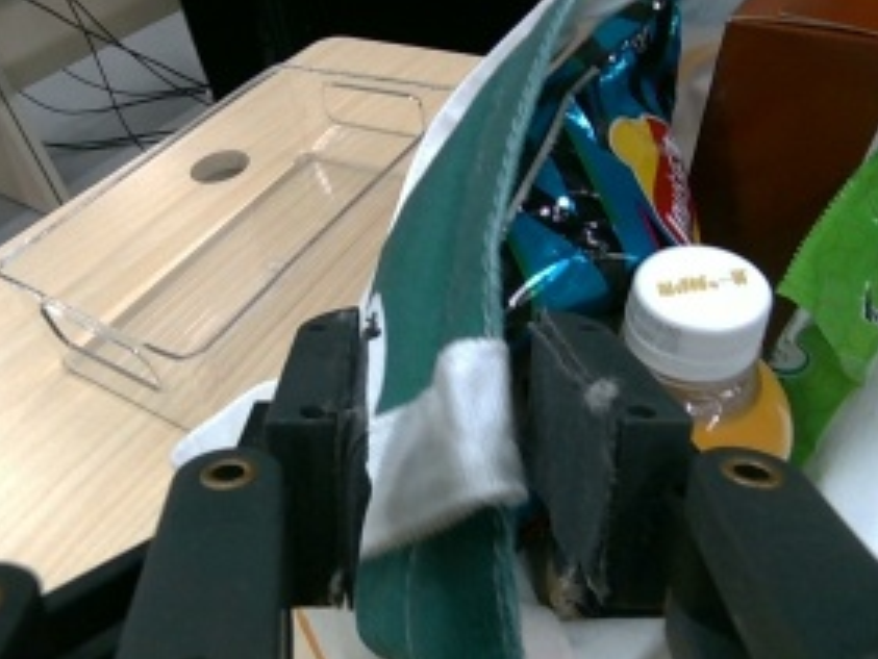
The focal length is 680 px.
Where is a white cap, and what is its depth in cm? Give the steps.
Position in the image: (698, 298)
Edges: (628, 299), (762, 328)
Span in the image = sqrt((762 - 628)^2 + (328 - 299)^2) = 137 px
Real span ≈ 2.9 cm
Depth = focal length * real span / span in the image = 680 * 2.9 / 137 = 14.4 cm
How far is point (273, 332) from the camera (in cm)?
40.8
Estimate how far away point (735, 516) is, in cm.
6.3
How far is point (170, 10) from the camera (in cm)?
177.2
